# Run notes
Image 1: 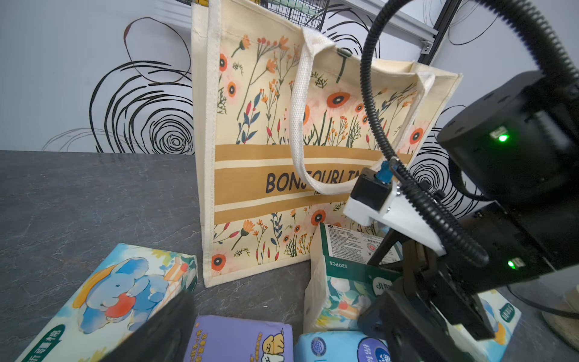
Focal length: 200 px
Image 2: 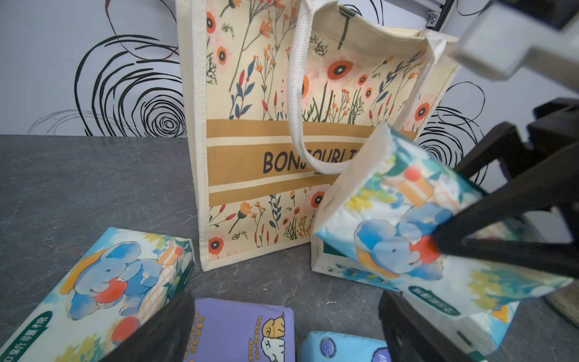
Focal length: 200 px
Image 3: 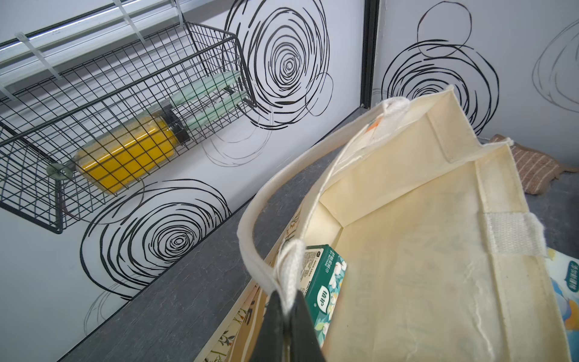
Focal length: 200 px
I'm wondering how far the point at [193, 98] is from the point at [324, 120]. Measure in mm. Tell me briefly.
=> roughly 506 millimetres
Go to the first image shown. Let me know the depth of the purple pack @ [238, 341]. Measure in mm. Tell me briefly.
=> I'd estimate 186 millimetres.
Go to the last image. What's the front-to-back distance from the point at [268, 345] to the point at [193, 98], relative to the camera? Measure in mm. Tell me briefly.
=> Approximately 189 millimetres.
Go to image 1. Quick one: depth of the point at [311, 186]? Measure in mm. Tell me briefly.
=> The point at [311, 186] sits about 264 millimetres away.
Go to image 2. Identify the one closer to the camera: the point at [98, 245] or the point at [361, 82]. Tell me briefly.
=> Looks like the point at [98, 245].
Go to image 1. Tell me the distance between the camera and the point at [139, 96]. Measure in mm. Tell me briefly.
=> Approximately 468 millimetres.
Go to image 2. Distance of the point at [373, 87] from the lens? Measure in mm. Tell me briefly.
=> 283 millimetres from the camera.
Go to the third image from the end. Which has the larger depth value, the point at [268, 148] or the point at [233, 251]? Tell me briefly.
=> The farther one is the point at [233, 251].
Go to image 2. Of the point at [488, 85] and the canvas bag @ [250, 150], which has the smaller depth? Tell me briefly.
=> Closer: the canvas bag @ [250, 150]
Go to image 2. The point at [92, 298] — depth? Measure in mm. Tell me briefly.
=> Somewhere near 170 millimetres.
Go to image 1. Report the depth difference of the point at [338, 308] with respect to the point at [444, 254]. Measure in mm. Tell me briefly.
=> by 37 millimetres
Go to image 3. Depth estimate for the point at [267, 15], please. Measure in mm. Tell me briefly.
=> 425 millimetres, roughly.
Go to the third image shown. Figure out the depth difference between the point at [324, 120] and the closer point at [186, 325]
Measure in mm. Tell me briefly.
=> 278 millimetres.
